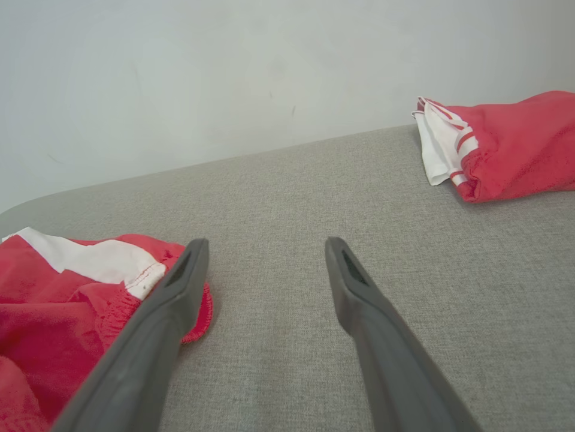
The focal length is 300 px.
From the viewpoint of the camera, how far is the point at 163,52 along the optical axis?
18.28 inches

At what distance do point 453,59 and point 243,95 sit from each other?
325mm

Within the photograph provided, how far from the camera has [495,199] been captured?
0.195 meters

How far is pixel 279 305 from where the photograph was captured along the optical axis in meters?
0.183

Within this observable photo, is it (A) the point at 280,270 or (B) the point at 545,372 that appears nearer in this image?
(B) the point at 545,372

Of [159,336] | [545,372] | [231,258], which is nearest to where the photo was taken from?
[159,336]

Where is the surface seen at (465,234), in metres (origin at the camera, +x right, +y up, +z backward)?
(0.115, -0.012, -0.194)

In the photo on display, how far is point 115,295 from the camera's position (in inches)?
6.60

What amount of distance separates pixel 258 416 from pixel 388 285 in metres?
0.099

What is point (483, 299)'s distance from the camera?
159mm

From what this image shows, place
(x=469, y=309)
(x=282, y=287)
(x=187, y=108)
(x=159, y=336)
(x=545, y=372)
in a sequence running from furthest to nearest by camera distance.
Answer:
1. (x=187, y=108)
2. (x=282, y=287)
3. (x=469, y=309)
4. (x=545, y=372)
5. (x=159, y=336)

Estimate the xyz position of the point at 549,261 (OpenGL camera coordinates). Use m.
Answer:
(0.148, -0.026, -0.167)

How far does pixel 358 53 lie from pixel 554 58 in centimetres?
27.7

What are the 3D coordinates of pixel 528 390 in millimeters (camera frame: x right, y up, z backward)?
(103, -75, -124)

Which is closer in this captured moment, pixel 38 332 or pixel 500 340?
pixel 500 340

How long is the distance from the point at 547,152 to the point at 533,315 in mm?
120

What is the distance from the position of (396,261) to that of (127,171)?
1.984ft

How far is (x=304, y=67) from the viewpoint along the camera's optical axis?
45.9 centimetres

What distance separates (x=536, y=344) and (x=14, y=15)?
77.0 cm

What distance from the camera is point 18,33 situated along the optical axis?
1.535 ft

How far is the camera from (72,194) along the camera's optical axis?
1.457 feet

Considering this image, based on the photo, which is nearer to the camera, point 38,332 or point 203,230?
point 38,332

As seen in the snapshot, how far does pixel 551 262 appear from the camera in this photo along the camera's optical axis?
0.166m
